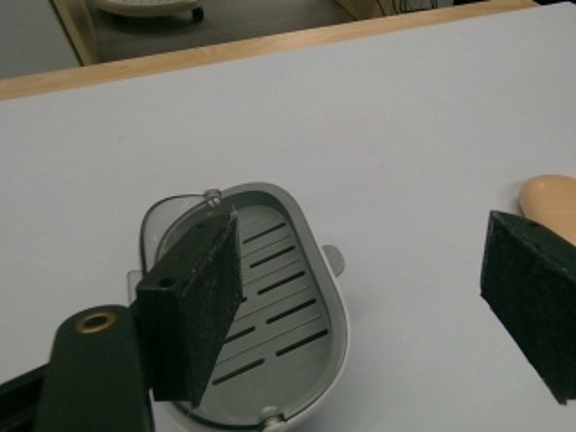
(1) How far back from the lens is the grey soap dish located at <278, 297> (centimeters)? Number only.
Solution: 19.3
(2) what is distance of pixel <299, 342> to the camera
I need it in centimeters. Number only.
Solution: 17.8
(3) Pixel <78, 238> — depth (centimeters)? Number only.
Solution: 26.9
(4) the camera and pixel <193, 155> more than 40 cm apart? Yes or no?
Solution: no
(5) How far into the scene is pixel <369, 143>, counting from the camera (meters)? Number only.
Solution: 0.322
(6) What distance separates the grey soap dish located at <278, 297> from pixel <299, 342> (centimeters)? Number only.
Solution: 2.5
